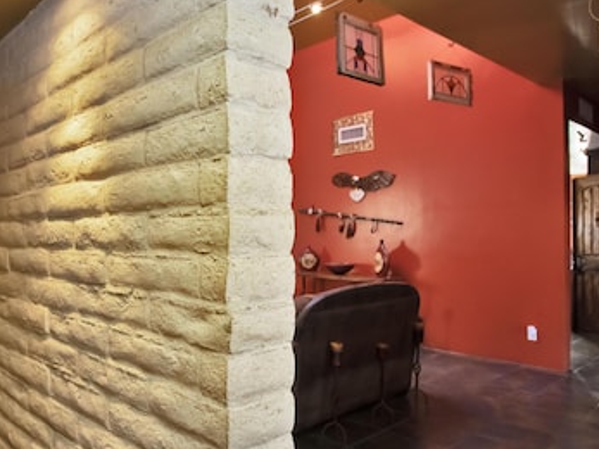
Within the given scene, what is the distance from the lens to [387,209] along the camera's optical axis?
581cm

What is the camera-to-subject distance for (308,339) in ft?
9.58

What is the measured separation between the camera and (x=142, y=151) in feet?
3.79

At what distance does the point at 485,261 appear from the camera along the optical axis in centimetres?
511

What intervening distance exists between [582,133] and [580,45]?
2588 millimetres

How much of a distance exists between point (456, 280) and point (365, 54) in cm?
317

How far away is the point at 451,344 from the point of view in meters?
5.34

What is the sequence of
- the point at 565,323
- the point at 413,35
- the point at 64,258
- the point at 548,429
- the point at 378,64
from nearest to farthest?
the point at 64,258 < the point at 378,64 < the point at 548,429 < the point at 565,323 < the point at 413,35

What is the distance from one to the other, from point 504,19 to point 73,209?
9.12 ft

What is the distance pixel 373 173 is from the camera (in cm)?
593

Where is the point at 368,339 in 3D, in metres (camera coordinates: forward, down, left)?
(3.39, 0.77, -0.43)

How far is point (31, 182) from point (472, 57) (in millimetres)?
4612

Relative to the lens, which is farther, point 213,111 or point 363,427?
point 363,427

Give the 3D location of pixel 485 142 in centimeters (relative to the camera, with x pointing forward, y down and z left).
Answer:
(513, -77, -172)

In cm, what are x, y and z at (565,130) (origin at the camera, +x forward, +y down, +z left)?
(472, -79, -221)

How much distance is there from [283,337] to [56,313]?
866 mm

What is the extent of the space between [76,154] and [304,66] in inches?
220

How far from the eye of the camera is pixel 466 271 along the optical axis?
523 centimetres

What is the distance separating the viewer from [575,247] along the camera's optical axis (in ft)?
21.1

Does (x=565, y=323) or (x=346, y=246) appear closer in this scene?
(x=565, y=323)

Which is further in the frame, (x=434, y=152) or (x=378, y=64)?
(x=434, y=152)

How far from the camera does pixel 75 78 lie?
1427mm

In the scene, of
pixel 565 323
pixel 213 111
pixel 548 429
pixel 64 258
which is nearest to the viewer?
pixel 213 111
